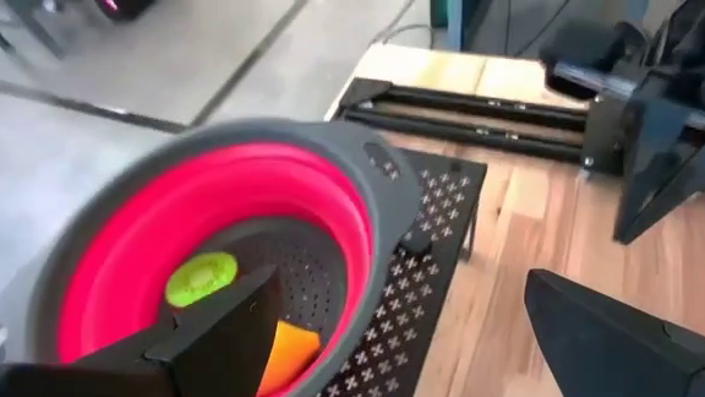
Say whether the arm needs to shift left or right to align with the green fruit at (202, 276). Reply in plain English.
That's left.
Depth estimate for the green fruit at (202, 276), please. Reply in plain English.
25.8 centimetres from the camera.
Do I correct left or right to get aligned with the red bowl at (222, 221)? Reply in plain English.
For the red bowl at (222, 221), it's left.
gripper pushed 9 centimetres where it points... still short of the red bowl at (222, 221)?
Yes
